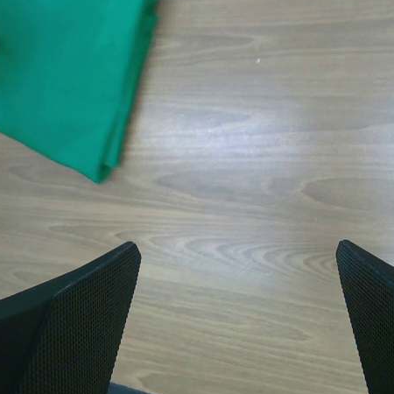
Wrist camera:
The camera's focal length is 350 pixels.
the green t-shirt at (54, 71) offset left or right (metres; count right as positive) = -0.21
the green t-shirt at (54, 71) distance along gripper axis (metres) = 0.28
